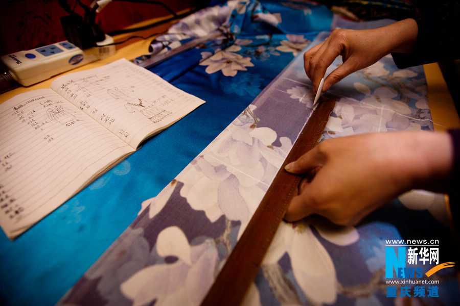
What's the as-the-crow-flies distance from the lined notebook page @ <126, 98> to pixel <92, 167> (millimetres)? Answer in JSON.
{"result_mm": 101}
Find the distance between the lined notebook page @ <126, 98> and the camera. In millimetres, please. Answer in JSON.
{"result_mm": 277}
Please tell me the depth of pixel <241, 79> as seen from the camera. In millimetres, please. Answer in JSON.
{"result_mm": 333}
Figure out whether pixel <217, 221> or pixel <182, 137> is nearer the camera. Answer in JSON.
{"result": "pixel <217, 221>"}
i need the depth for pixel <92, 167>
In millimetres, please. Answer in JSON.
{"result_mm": 214}
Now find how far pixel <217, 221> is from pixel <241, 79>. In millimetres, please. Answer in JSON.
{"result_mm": 218}
